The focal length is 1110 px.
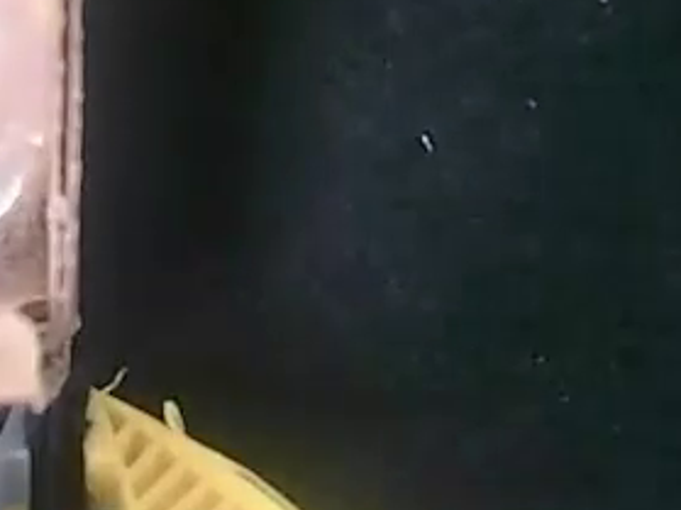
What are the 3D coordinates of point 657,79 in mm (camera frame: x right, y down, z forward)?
(40, -22, 151)

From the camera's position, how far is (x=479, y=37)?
0.485 ft

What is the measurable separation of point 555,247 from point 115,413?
6.0cm

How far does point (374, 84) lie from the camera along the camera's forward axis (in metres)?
0.145

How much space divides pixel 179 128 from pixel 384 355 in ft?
0.128

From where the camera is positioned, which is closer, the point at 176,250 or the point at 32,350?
the point at 32,350

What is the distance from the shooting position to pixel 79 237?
13.8cm

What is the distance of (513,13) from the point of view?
149 mm

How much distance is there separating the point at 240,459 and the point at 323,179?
0.122 feet

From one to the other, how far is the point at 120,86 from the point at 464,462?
0.065m

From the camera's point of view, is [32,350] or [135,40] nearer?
[32,350]

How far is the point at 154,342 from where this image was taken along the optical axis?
139mm

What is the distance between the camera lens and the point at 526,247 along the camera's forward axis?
147mm

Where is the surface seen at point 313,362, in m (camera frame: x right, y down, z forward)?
(-0.003, 0.014, 0.142)

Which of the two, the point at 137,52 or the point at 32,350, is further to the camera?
the point at 137,52

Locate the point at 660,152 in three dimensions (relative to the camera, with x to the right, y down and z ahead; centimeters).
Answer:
(4.0, -1.3, 15.0)

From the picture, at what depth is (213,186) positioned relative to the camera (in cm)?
14.1

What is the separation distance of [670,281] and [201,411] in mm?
61

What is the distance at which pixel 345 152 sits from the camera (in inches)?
5.68

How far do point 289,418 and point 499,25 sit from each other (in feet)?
0.188

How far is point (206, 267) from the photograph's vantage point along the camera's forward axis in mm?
140
